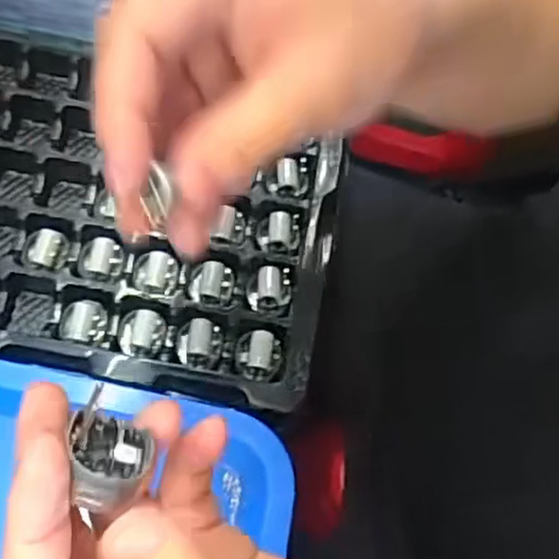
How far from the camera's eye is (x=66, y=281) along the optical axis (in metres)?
0.377

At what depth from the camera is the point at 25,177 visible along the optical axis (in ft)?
1.372

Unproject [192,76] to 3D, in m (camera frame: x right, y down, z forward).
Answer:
(-0.031, -0.070, 0.234)

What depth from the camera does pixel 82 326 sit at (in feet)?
1.221

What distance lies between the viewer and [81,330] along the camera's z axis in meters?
0.371

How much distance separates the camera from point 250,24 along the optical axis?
0.208 meters

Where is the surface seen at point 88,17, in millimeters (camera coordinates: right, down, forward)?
(-121, -165, 420)

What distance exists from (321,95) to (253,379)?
0.204 meters

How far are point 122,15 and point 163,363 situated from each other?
216 mm

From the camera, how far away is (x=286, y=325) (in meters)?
0.387

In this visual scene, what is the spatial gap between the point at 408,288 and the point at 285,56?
364 millimetres

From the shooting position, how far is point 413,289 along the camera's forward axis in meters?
0.549

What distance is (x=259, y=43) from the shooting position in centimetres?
21.2

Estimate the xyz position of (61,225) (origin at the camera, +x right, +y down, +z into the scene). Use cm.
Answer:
(-12.9, -3.2, 39.4)

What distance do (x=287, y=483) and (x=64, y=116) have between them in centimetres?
25.7

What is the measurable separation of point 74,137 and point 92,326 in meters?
0.140

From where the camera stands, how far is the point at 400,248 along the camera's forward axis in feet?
1.789
